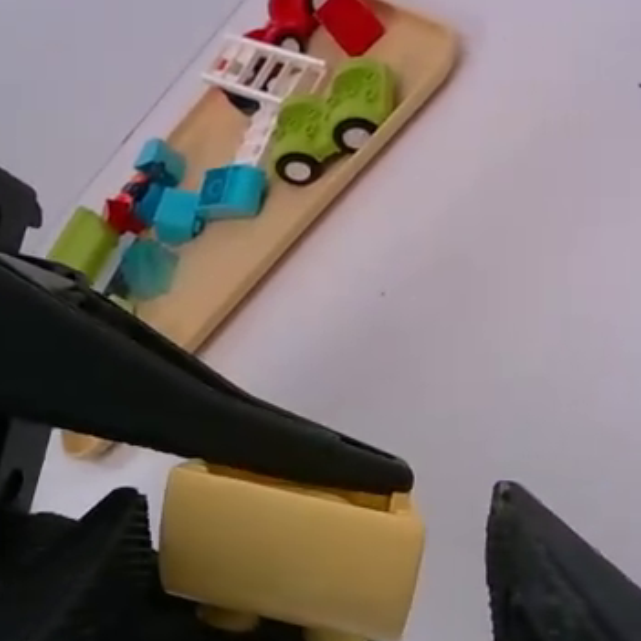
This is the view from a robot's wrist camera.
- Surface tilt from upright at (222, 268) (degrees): 89 degrees
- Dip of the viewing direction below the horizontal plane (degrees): 38 degrees
